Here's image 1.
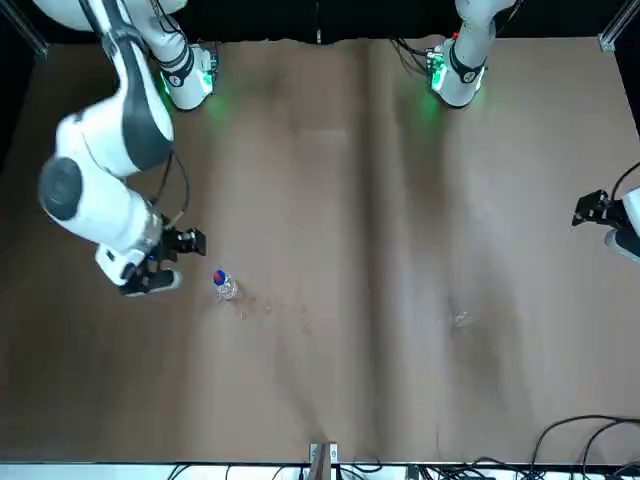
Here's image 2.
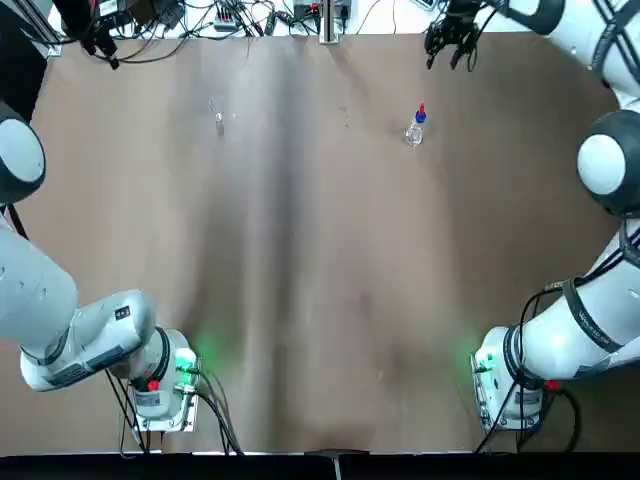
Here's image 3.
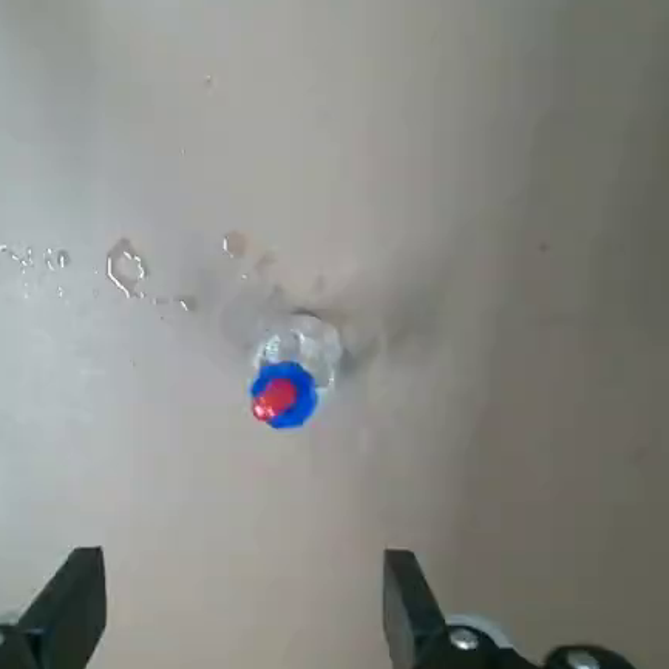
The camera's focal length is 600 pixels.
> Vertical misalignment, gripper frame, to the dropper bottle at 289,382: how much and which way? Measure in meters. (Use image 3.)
0.023 m up
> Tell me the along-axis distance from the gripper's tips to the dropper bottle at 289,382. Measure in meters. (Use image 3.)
Roughly 0.160 m
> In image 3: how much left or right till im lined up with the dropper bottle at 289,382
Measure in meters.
0.013 m right
